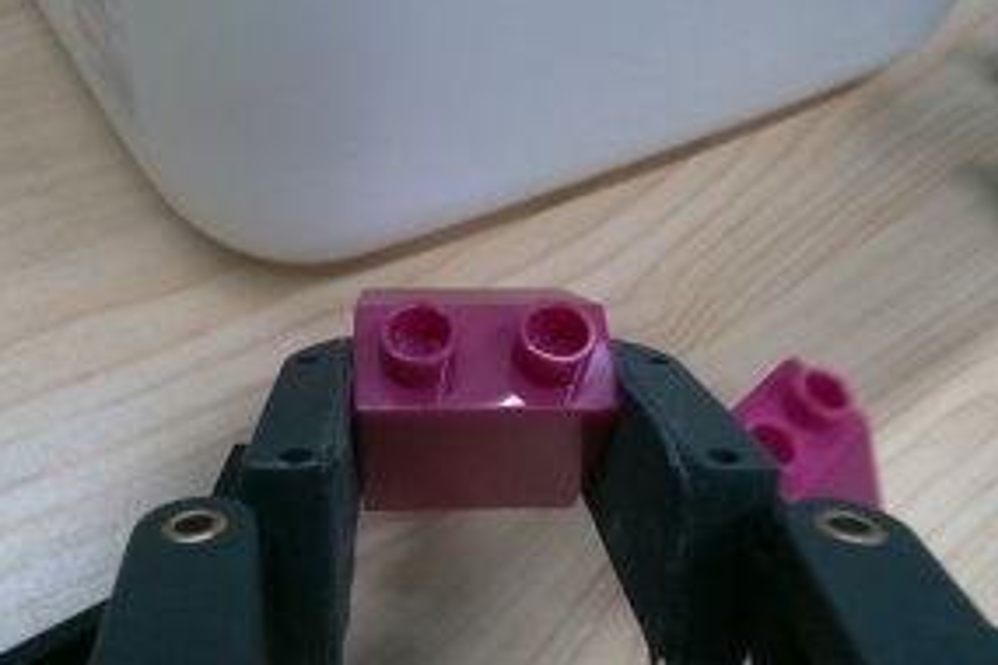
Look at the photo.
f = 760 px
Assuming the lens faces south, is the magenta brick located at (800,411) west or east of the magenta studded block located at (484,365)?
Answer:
west
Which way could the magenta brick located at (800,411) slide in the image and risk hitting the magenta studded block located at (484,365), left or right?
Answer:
left
